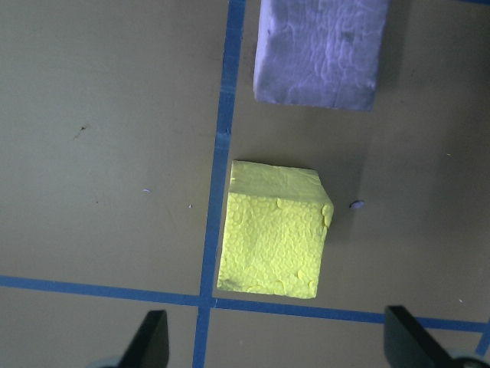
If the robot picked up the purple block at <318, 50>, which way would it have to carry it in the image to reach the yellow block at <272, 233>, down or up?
down
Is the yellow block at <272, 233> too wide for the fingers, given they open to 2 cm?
yep
